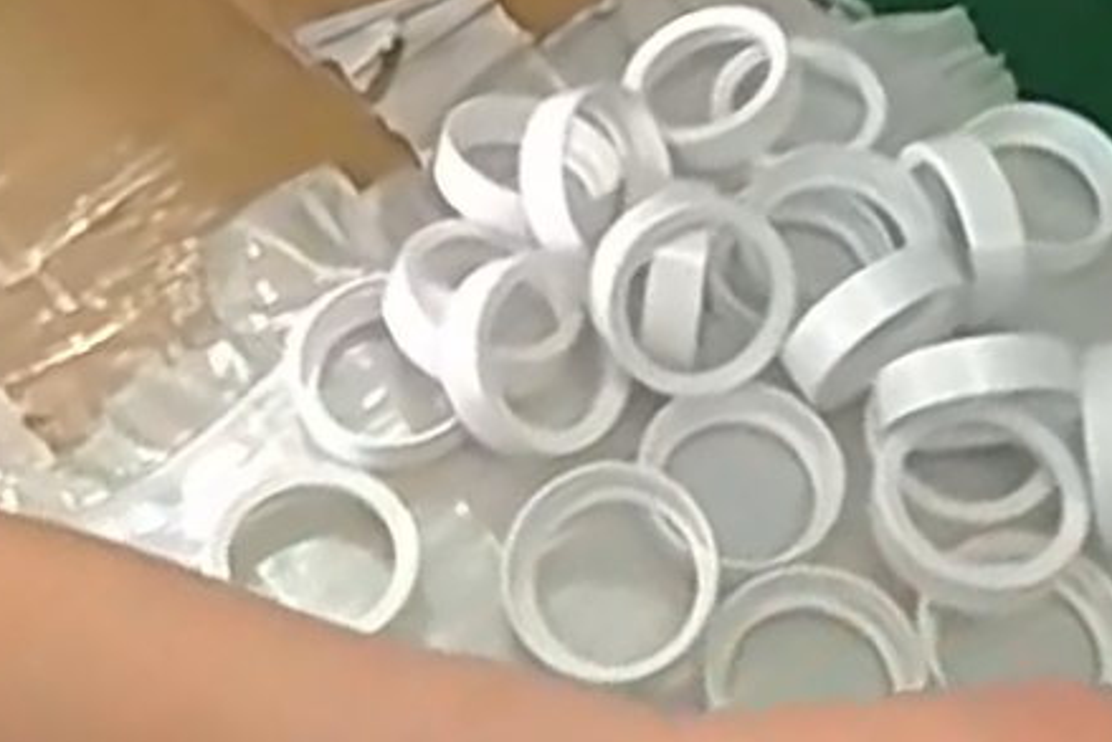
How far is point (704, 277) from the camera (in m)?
0.46
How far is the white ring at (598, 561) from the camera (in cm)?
44.9
